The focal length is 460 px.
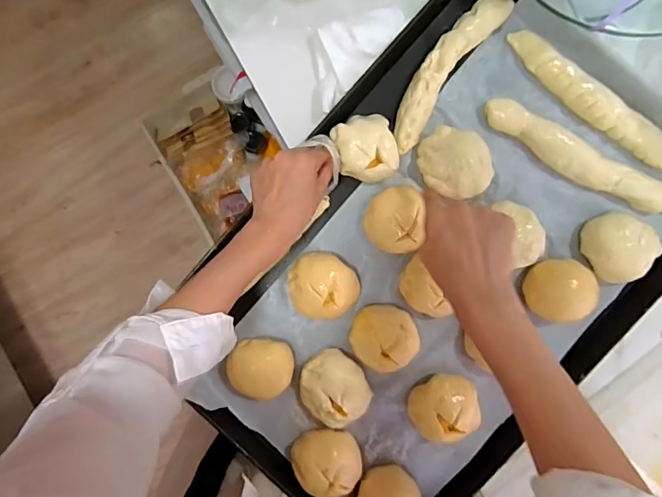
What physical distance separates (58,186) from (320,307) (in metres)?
1.183

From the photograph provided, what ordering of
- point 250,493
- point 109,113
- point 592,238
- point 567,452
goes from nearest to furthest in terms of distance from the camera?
point 567,452, point 250,493, point 592,238, point 109,113

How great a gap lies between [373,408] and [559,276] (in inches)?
10.11

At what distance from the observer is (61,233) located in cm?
134.6

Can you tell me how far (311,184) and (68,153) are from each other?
1184 millimetres

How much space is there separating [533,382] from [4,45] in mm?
1726

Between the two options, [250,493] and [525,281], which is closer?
[250,493]

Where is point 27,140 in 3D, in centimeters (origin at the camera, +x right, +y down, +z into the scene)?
(-93.4, -33.3, 133.5)

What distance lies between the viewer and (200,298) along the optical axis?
16.96 inches

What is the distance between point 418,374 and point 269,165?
0.298 m

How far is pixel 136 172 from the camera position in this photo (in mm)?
1349

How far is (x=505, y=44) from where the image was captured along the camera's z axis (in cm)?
53.0

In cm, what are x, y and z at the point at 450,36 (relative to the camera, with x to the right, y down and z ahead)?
(13.1, -23.5, 50.6)

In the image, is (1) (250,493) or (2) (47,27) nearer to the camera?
(1) (250,493)

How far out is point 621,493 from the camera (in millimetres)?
310

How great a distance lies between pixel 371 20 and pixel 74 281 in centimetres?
124.0

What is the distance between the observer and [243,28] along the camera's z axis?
21.01 inches

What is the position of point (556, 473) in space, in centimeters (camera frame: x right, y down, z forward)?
(15.1, 15.1, 32.9)

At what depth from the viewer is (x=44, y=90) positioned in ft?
4.422

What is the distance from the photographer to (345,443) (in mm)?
525

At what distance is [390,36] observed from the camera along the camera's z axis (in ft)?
1.683

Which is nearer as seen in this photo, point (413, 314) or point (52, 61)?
point (413, 314)

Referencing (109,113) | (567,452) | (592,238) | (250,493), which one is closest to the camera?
(567,452)
